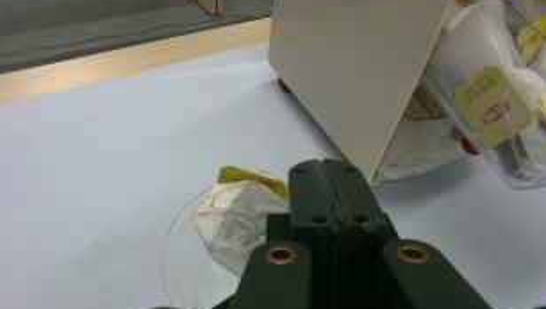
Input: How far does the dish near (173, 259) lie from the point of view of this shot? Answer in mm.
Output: About 234 millimeters
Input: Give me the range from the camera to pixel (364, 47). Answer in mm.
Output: About 231 millimeters
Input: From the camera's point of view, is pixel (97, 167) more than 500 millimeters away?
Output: No
